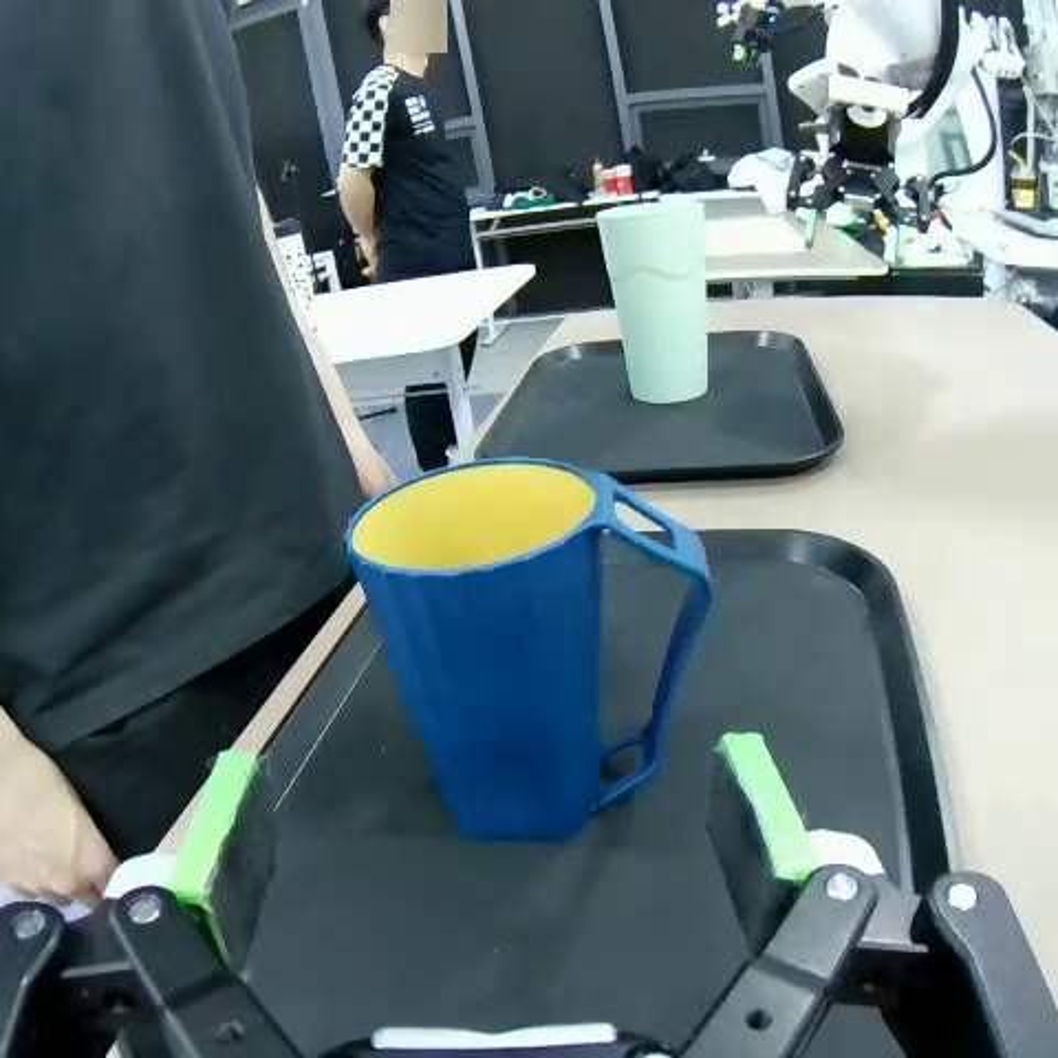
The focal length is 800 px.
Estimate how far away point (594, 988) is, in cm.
20.8
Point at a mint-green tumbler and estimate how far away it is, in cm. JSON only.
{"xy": [653, 241], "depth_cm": 57.4}
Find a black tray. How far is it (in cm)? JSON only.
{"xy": [765, 419], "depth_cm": 56.7}
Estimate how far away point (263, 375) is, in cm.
46.1
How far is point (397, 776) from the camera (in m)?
0.31
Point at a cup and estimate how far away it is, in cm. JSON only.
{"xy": [481, 605], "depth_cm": 21.0}
